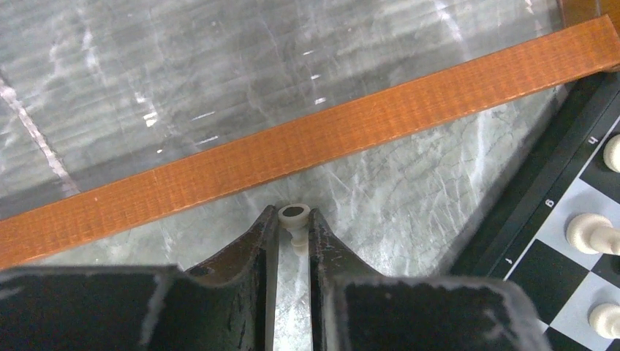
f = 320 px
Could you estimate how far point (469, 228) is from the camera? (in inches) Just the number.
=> 6.1
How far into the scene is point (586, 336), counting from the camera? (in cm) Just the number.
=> 14.8
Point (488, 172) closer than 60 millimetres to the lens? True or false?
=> False.
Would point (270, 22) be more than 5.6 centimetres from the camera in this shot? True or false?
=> True.
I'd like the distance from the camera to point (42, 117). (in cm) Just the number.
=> 14.2
